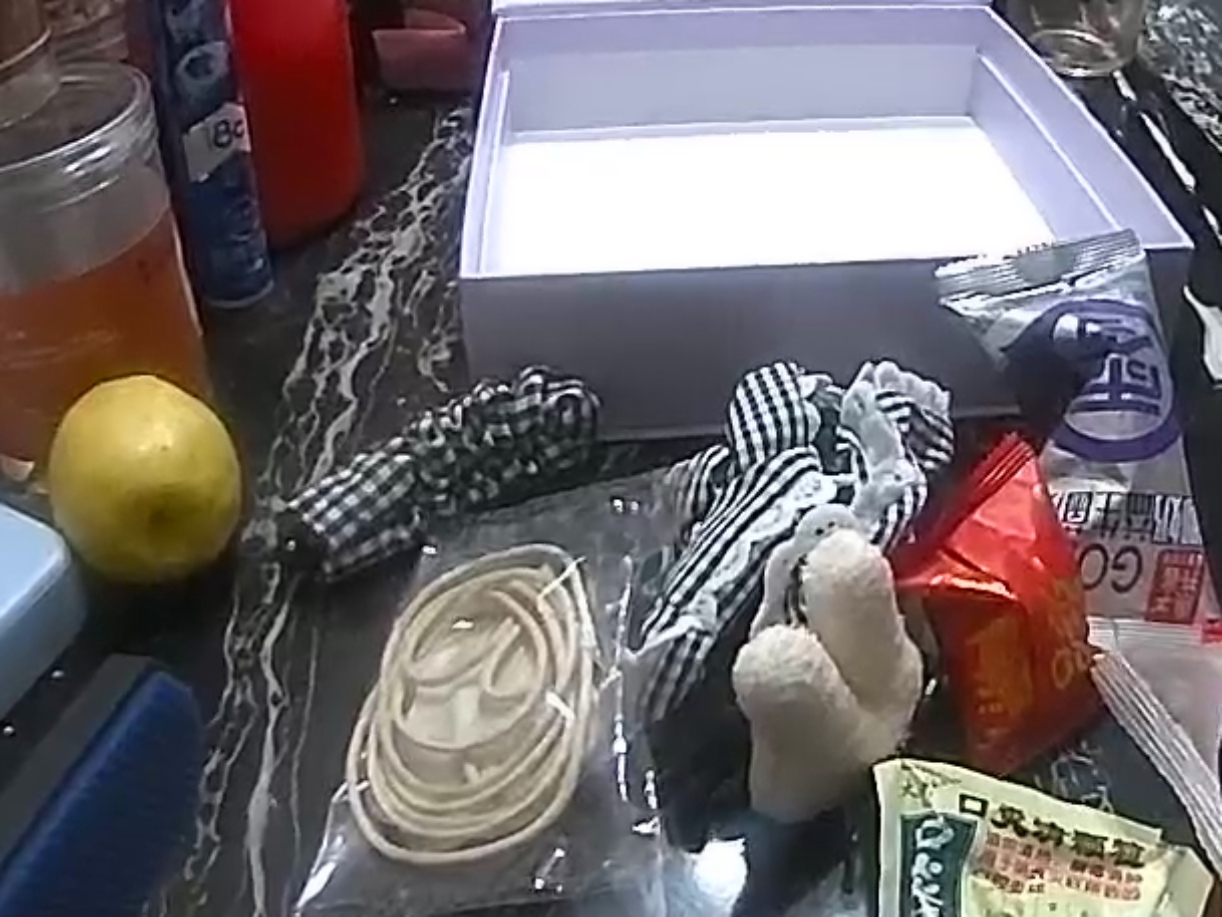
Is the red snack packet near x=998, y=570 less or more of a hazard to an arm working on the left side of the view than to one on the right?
less
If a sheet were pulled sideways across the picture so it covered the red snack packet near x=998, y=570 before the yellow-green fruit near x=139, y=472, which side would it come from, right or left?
right
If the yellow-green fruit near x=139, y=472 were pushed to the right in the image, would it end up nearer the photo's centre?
yes
